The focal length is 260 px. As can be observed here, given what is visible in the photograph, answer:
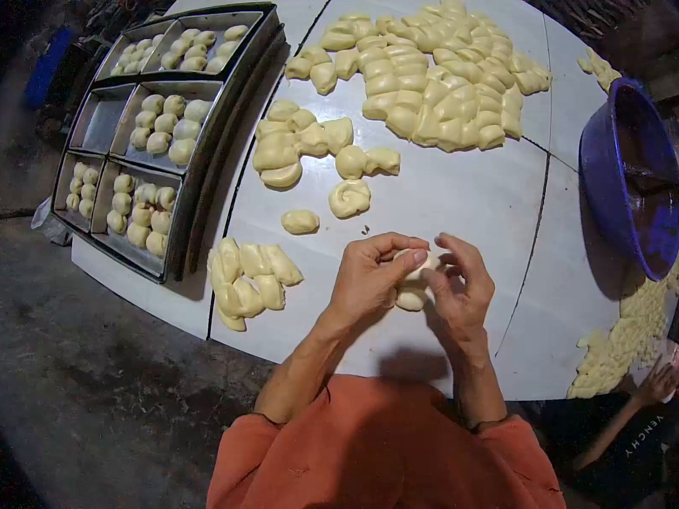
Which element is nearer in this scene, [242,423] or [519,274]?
[242,423]

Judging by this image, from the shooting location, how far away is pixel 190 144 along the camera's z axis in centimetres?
29.8

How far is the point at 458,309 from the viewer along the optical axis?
0.265 metres

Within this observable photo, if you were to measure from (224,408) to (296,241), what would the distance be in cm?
58.1

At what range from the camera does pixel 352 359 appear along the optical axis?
38.5 cm

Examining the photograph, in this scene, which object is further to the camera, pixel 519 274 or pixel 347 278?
pixel 519 274

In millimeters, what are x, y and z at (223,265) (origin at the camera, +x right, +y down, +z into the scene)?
(-176, 16, 368)

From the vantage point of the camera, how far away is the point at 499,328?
0.374 metres

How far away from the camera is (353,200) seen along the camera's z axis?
0.357 metres

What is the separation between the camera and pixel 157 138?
305mm

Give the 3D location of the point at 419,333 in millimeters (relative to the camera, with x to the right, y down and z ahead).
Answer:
(123, 124, 379)

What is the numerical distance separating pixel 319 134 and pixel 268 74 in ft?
0.534

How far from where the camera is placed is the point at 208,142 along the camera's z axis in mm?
298

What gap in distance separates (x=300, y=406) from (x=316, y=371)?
0.059m

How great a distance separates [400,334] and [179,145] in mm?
432

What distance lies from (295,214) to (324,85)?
20.9 cm

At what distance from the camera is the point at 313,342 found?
0.953 feet

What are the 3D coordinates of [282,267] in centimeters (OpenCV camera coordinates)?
(-8.1, 1.8, 36.5)

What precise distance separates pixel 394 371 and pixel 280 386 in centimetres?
18.5

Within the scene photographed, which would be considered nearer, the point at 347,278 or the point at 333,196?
the point at 347,278

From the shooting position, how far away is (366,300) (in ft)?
0.878
